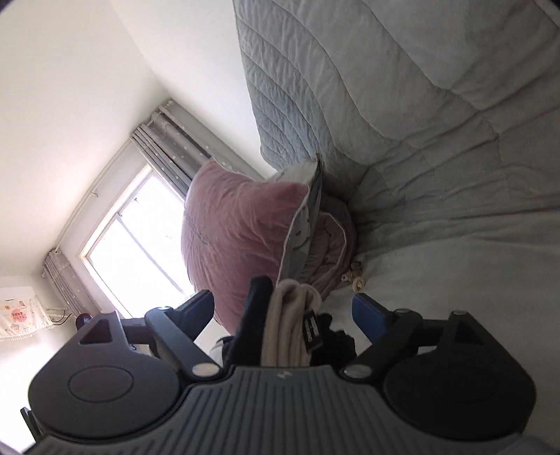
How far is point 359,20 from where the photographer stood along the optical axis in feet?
0.698

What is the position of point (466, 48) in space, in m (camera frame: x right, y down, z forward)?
(0.147, -0.147, 0.129)

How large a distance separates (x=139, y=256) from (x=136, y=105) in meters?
1.560

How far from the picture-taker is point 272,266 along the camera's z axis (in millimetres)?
491

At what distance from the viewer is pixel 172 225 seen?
250.0cm

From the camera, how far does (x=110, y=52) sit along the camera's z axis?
1.356m

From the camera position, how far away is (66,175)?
1876 millimetres

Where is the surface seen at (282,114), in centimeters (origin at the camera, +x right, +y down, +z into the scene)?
(-0.1, -37.0, 76.5)

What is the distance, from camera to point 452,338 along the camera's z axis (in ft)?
0.203

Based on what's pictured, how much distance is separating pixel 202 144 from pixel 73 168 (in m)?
1.391

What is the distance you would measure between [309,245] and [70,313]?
2986mm

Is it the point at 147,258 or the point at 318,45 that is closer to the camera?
the point at 318,45

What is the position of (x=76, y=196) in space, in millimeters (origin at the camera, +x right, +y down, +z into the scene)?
(-2267, -388, 2181)

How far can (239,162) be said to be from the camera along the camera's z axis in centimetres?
232.7

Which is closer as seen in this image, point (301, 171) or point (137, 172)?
point (301, 171)

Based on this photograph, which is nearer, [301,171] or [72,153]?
[301,171]

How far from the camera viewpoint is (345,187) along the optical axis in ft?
2.060

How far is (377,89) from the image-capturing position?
10.54 inches

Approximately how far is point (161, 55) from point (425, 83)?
186.3cm

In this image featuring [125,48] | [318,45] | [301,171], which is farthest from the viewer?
[125,48]

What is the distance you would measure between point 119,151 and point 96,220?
79.8 cm

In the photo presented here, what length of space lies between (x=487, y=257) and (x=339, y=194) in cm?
51.6

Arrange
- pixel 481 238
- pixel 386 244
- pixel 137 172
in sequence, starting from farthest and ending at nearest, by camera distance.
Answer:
pixel 137 172 > pixel 386 244 > pixel 481 238
